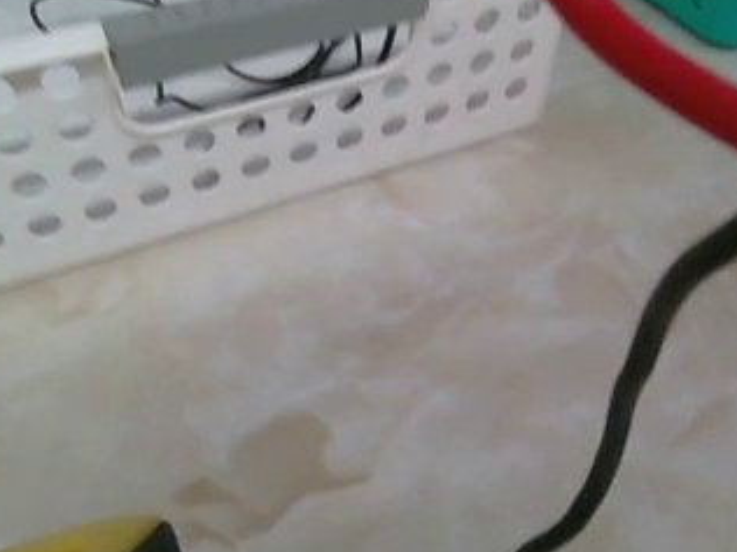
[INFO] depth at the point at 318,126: 267 mm
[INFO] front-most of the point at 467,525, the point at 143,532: the point at 143,532
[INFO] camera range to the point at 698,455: 229 mm
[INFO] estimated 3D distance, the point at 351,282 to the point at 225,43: 82 mm
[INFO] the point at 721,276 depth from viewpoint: 268 mm
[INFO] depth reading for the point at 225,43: 219 mm
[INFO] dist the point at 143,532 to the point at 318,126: 188 mm
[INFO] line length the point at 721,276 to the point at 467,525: 113 mm
